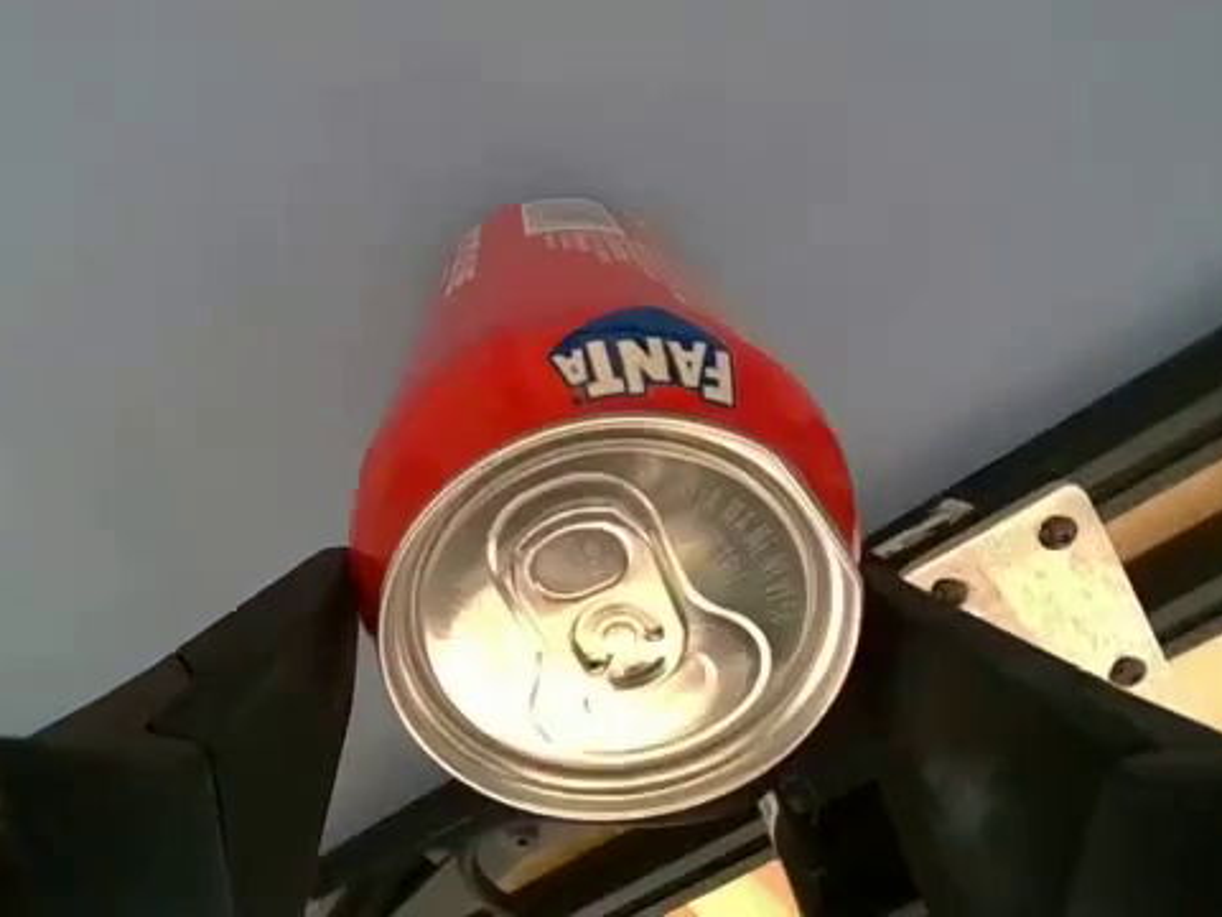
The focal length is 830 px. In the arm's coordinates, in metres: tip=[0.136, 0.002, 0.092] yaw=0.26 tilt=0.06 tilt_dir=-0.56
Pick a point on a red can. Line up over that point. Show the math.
Red can: at (604, 546)
Where the gripper would land: (611, 601)
Gap right in the picture ≈ -0.005 m
Gap up in the picture ≈ 0.021 m
Picture right, in the arm's axes = (cos(yaw), sin(yaw)) = (cos(0.26), sin(0.26)) = (0.966, 0.257)
Picture up, in the arm's axes = (-sin(yaw), cos(yaw)) = (-0.257, 0.966)
Move = gap right × picture right + gap up × picture up = -0.005 × (0.966, 0.257) + 0.021 × (-0.257, 0.966) = (-0.010, 0.019) m
Target = tip + move = (0.136, 0.002) + (-0.010, 0.019) = (0.126, 0.021) m
Distance to move = √((-0.010)² + 0.019²) = 0.021 m
Lined up to begin with (within 0.02 m)? 0.021 ≥ 0.02, so no
